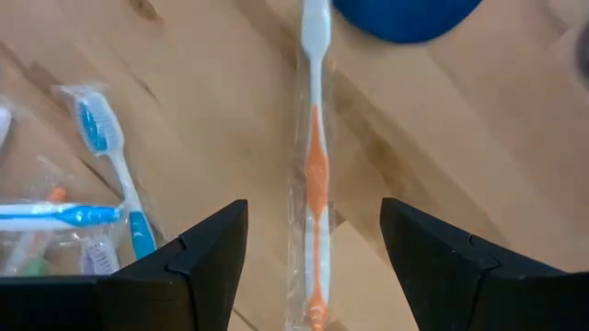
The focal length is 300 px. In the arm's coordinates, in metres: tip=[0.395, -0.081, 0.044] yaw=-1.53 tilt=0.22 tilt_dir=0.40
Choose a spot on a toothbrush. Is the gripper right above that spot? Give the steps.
Toothbrush: at (316, 33)
Going straight down, the gripper lands at: (320, 182)
Offset right in the image ≈ -0.003 m
Offset up in the image ≈ 0.075 m
Image right, in the arm's axes = (cos(yaw), sin(yaw)) = (cos(-1.53), sin(-1.53)) = (0.041, -0.999)
Image up, in the arm's axes = (-sin(yaw), cos(yaw)) = (0.999, 0.041)
Move = offset right × image right + offset up × image up = -0.003 × (0.041, -0.999) + 0.075 × (0.999, 0.041) = (0.075, 0.006) m
Target = tip + move = (0.395, -0.081) + (0.075, 0.006) = (0.470, -0.075) m
Distance to move = √(0.075² + 0.006²) = 0.075 m
Lined up (within 0.02 m)? 0.075 ≥ 0.02, so no
